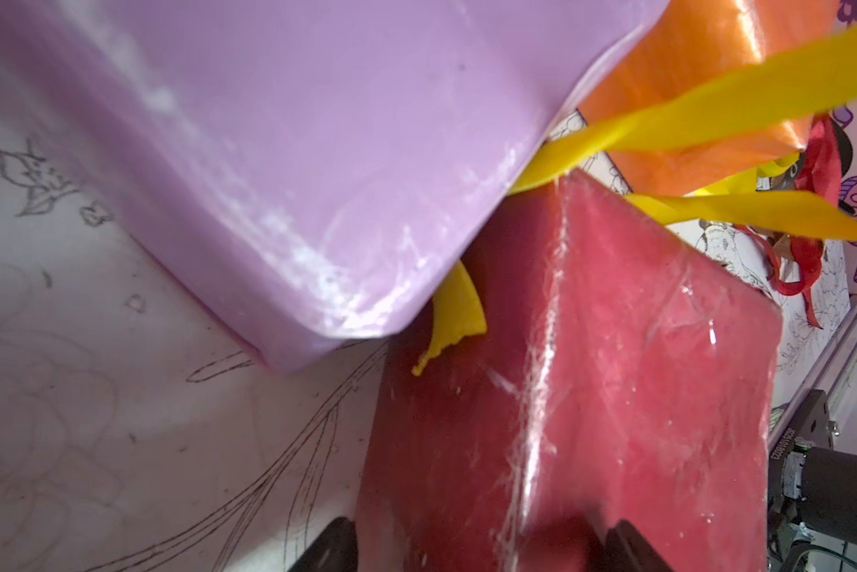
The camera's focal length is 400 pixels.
Quick sanity check: is the dark red paper box at column 593, row 416 closer than 0.02 m to the end effector tips? Answer yes or no.
=> no
